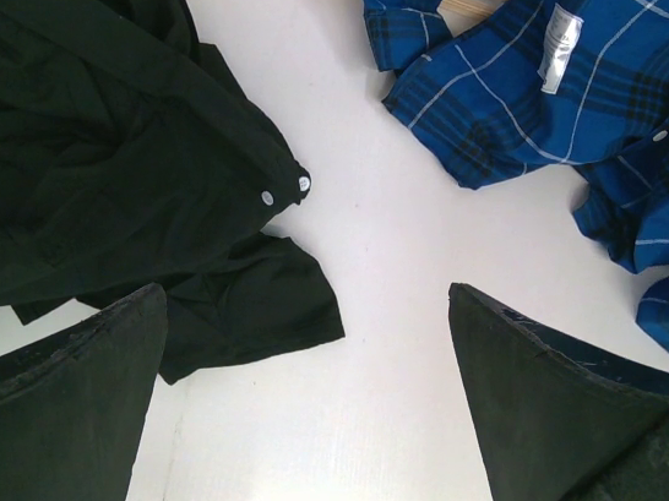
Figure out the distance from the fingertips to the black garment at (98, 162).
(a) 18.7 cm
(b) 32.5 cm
a

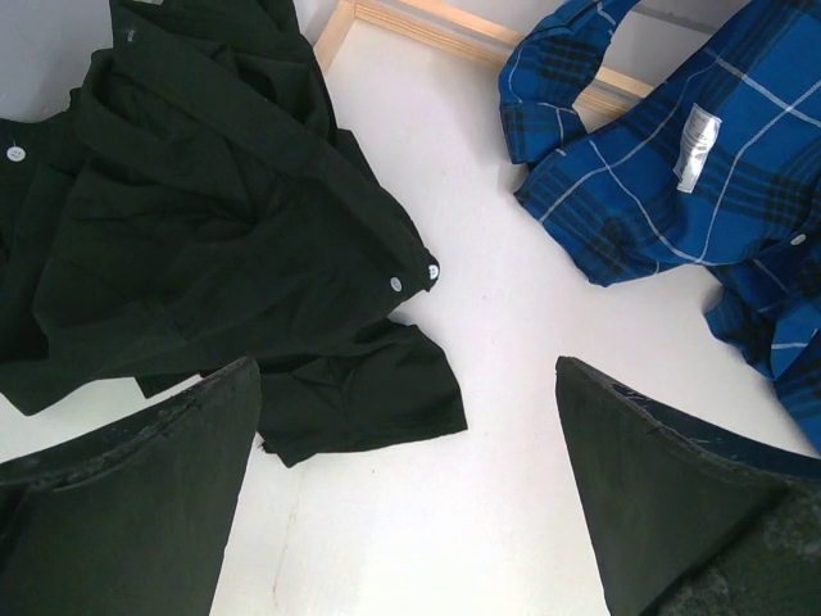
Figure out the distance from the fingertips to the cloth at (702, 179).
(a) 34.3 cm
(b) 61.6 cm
a

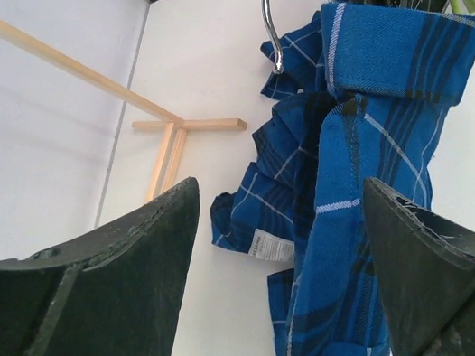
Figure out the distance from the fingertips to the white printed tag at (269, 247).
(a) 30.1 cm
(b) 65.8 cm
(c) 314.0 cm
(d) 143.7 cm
a

